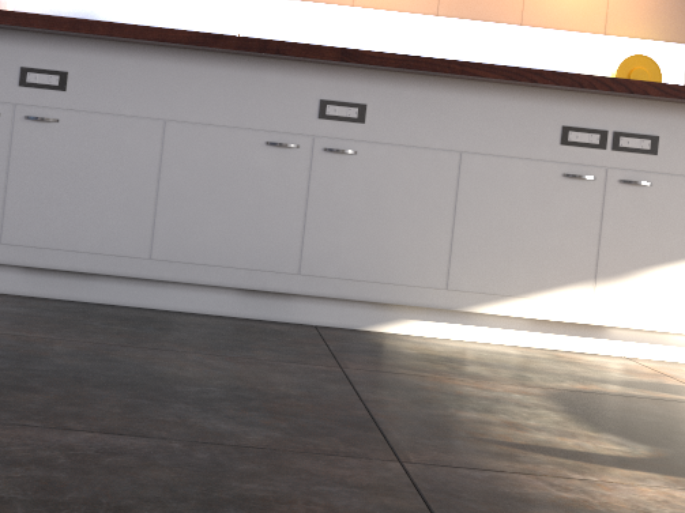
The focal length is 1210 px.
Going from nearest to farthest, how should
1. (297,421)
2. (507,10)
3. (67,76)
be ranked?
(297,421), (67,76), (507,10)

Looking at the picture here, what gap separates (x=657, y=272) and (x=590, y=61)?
10.3 feet

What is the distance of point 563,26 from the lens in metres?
6.92

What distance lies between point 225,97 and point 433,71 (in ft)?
2.36

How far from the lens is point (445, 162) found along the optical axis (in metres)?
4.21

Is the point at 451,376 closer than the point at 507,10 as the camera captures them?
Yes

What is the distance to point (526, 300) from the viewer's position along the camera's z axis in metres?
4.27

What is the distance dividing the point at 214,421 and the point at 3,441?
49 cm

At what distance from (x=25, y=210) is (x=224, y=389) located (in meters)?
1.65

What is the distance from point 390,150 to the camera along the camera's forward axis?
4188 mm

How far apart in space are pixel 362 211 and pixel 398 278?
0.86 ft

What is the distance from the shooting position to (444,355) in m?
3.80

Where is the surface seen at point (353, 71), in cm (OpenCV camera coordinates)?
(4, -64, 416)

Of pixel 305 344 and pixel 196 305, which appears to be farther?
pixel 196 305

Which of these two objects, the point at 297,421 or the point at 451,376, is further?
the point at 451,376

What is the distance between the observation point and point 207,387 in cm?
273

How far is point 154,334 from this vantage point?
3.54 metres

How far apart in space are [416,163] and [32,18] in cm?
140

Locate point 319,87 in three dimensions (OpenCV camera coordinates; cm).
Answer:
(-8, -58, 415)

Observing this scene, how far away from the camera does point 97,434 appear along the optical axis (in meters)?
2.11

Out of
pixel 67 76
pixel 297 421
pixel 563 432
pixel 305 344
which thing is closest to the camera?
pixel 297 421

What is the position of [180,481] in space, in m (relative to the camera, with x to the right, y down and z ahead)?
(-0.25, 0.34, 1.86)

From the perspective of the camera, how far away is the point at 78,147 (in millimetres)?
4083
